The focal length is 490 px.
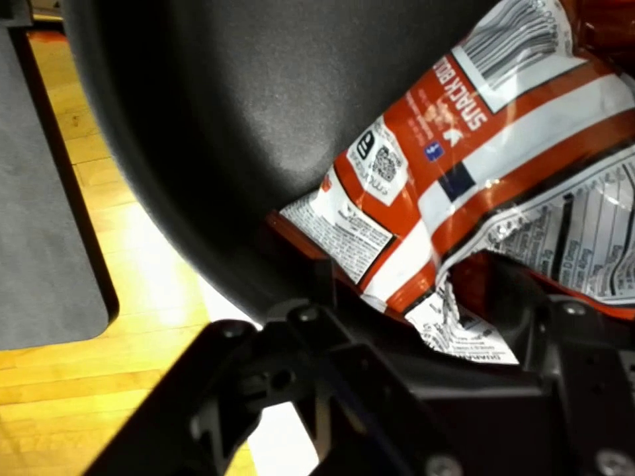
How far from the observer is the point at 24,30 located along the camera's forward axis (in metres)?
0.261

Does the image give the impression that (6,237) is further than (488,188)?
Yes

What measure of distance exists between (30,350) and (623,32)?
157.9cm

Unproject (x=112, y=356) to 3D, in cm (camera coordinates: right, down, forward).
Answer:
(-57.3, 33.0, 136.3)

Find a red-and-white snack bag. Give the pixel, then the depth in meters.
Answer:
[530,156], 0.140 meters

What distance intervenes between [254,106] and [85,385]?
144.6 cm

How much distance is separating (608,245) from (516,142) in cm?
4.1

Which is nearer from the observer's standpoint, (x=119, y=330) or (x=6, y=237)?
(x=6, y=237)

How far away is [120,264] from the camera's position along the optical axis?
1261mm

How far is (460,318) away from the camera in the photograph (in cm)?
16.6

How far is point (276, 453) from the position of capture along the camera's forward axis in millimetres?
285

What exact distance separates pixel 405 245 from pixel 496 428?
87 mm

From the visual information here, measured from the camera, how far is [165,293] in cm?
127.8

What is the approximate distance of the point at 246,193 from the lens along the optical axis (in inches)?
8.27

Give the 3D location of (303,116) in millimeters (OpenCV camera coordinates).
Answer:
(-6, -52, 206)

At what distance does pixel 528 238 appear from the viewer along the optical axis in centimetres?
15.0

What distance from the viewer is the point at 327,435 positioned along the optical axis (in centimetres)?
10.2

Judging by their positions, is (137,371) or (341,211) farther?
(137,371)
